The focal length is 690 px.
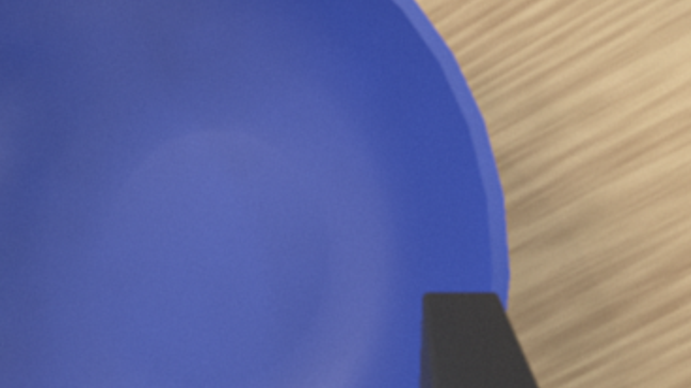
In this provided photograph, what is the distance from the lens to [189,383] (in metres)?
0.179

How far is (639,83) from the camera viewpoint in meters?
0.153

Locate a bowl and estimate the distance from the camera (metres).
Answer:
(157, 213), 0.186 metres

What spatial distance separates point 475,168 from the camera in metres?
0.125

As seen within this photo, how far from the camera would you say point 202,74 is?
18.1cm

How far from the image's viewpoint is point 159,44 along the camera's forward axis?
0.180m

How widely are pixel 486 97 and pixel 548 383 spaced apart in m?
0.067

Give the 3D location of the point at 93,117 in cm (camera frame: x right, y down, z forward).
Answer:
(-6.8, -2.1, 18.9)

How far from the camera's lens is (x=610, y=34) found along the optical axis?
0.509ft

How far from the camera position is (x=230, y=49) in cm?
17.6

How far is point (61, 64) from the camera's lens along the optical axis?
7.19 inches

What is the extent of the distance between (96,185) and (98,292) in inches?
1.13

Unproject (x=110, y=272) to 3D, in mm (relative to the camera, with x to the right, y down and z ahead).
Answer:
(-62, 20, 189)
